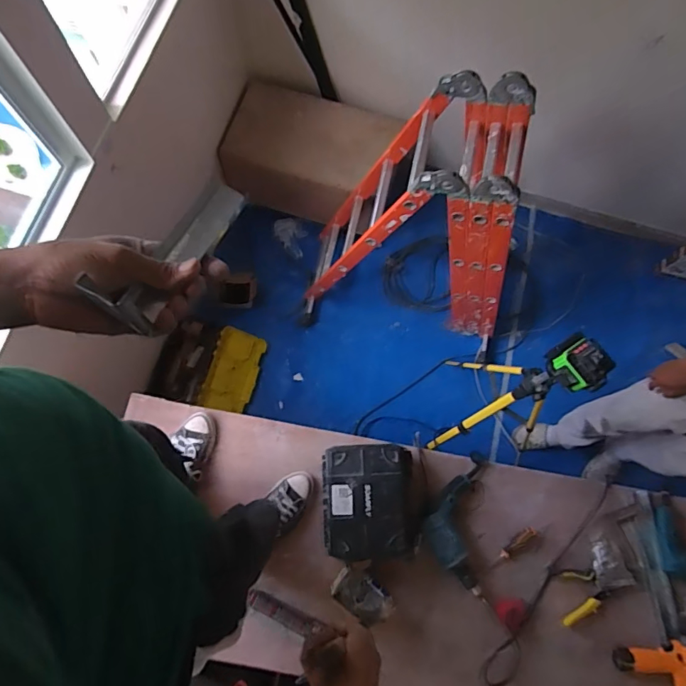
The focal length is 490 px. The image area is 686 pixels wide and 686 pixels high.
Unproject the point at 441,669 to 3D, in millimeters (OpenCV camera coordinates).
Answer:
(244, 810, 1215)

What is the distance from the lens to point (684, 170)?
75.14 inches

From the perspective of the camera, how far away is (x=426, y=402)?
209.0cm

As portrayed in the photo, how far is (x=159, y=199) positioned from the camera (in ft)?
4.870

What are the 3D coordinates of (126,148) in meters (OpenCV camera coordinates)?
(-0.588, -0.528, 1.329)

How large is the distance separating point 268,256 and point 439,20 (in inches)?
43.99

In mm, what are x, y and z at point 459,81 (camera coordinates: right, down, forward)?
(292, -658, 1231)

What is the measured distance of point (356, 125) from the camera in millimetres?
1973

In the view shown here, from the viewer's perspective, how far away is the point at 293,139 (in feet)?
6.819

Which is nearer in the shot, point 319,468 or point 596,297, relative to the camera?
point 319,468

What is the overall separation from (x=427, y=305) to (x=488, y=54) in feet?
3.162

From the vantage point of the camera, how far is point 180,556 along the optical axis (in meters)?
0.408

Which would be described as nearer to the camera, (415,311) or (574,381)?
(574,381)

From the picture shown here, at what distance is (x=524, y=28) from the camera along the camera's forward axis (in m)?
1.589

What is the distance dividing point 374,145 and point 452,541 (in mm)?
1529

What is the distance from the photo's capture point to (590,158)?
6.507ft

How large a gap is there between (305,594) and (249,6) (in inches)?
66.55

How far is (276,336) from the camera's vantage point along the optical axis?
6.960 feet

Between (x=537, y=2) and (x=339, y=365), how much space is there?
57.37 inches

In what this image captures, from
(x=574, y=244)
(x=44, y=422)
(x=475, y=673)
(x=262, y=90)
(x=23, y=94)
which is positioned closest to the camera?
(x=44, y=422)

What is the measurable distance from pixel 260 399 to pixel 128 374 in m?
0.596

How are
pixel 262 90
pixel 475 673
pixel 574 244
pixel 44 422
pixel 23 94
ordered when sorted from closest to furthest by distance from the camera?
pixel 44 422, pixel 23 94, pixel 475 673, pixel 262 90, pixel 574 244

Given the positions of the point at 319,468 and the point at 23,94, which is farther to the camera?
the point at 319,468
